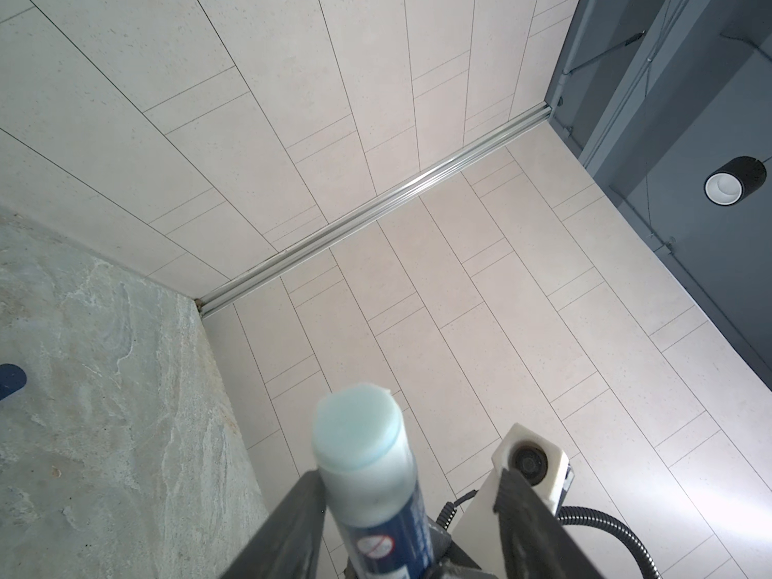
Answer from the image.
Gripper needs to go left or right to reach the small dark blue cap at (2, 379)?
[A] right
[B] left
[B] left
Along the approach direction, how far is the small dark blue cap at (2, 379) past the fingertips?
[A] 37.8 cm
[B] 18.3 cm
[B] 18.3 cm
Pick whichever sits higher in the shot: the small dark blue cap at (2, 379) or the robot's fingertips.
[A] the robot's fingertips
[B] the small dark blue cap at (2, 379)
[B] the small dark blue cap at (2, 379)
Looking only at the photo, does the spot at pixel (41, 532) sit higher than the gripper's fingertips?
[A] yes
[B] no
[B] no
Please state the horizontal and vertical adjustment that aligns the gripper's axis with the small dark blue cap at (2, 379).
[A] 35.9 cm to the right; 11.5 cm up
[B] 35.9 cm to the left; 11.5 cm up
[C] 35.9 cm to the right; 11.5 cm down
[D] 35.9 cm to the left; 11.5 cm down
[D] 35.9 cm to the left; 11.5 cm down
